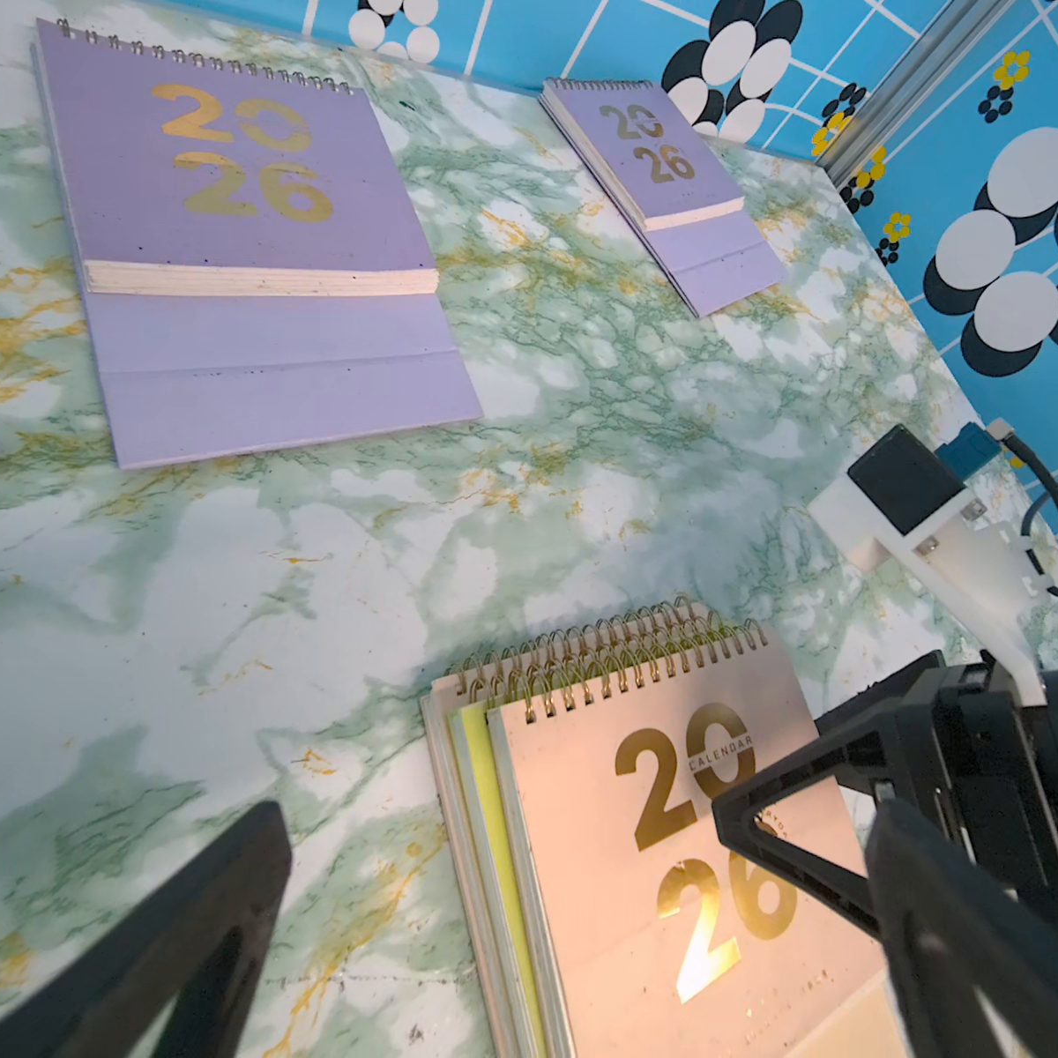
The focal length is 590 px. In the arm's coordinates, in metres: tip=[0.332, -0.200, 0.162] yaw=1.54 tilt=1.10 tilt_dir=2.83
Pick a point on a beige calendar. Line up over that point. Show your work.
Beige calendar: at (647, 945)
Spot straight below the gripper: (366, 869)
Offset right in the picture ≈ 0.092 m
Offset up in the picture ≈ -0.021 m
Picture right, in the arm's axes = (cos(yaw), sin(yaw)) = (cos(1.54), sin(1.54)) = (0.031, 1.000)
Picture up, in the arm's axes = (-sin(yaw), cos(yaw)) = (-1.000, 0.031)
Move = offset right × picture right + offset up × picture up = 0.092 × (0.031, 1.000) + (-0.021) × (-1.000, 0.031) = (0.024, 0.091) m
Goal = tip + move = (0.332, -0.200) + (0.024, 0.091) = (0.356, -0.109) m
Length of the move = √(0.024² + 0.091²) = 0.094 m
Lined up to begin with (within 0.02 m)? 0.094 ≥ 0.02, so no
